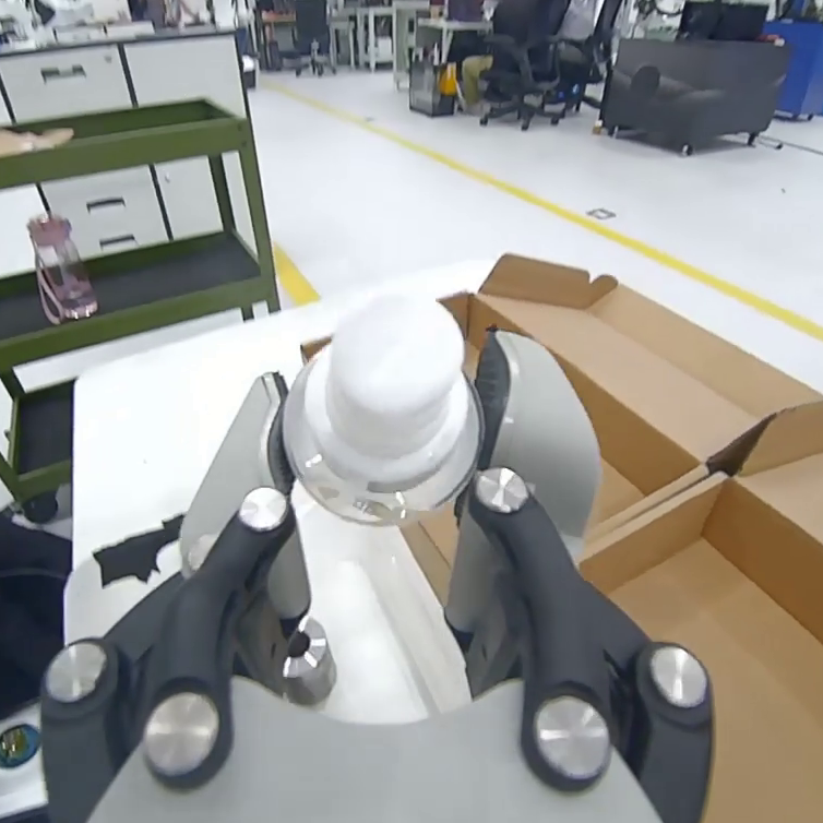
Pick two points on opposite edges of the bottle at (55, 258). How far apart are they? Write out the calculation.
Physical span ≈ 20.1 cm
Edges: (43, 216), (74, 319)
Span in pixels = sqrt((74 - 43)^2 + (319 - 216)^2) = 108 px
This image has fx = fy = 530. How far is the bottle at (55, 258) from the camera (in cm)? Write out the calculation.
Depth = focal length * physical span / span in pixels = 530 * 20.1 / 108 = 98.6 cm
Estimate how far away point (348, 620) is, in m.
0.38
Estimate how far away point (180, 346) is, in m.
0.67
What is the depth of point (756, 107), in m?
3.26
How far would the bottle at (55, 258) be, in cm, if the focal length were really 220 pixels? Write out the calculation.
Depth = focal length * physical span / span in pixels = 220 * 20.1 / 108 = 40.9 cm
